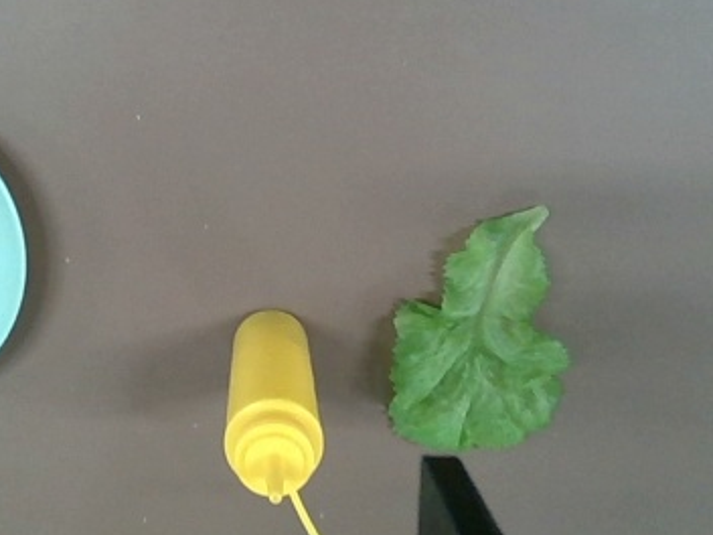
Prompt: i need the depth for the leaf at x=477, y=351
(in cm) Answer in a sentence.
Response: In camera coordinates, the leaf at x=477, y=351 has a depth of 52.0 centimetres.

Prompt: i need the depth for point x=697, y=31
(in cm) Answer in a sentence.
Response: In camera coordinates, point x=697, y=31 has a depth of 48.5 centimetres.

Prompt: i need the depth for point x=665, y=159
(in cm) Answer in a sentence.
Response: In camera coordinates, point x=665, y=159 has a depth of 50.6 centimetres.

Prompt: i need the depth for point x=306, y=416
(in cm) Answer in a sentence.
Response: In camera coordinates, point x=306, y=416 has a depth of 38.4 centimetres.

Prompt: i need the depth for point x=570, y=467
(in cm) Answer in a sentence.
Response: In camera coordinates, point x=570, y=467 has a depth of 56.4 centimetres.

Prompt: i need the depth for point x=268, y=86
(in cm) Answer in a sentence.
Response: In camera coordinates, point x=268, y=86 has a depth of 46.4 centimetres.

